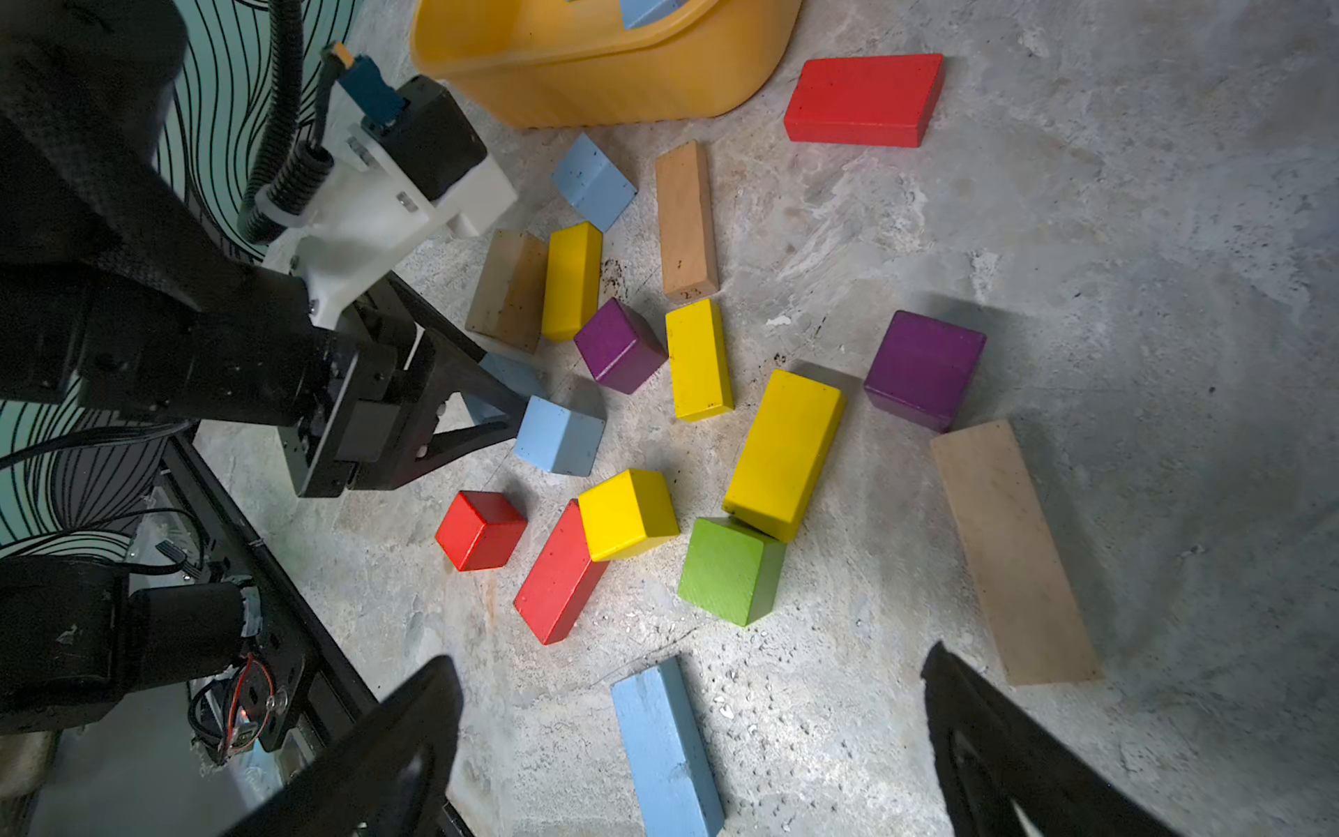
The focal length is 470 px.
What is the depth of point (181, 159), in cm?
47.5
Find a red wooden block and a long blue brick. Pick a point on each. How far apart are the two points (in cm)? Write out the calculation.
Red wooden block: pixel (862, 100), depth ~ 20.4 cm
Long blue brick: pixel (662, 739), depth ~ 19.3 cm
Difference across the image ~ 26.6 cm
Depth difference = 20.4 - 19.3 = 1.1 cm
Straight-line distance = sqrt(difference across the image**2 + depth difference**2) = sqrt(26.6**2 + 1.1**2) = 26.6 cm
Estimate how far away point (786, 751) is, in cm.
18.4
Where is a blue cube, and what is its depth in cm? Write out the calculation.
Location: (593, 184)
Opposite edges: (572, 205), (613, 164)
Size in the image = sqrt((613 - 572)**2 + (205 - 164)**2) = 58 px
True size ~ 2.9 cm
Depth = focal length * true size / size in the image = 470 * 2.9 / 58 = 23.5 cm
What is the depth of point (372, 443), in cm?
19.4
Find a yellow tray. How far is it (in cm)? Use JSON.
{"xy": [551, 62], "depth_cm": 23.7}
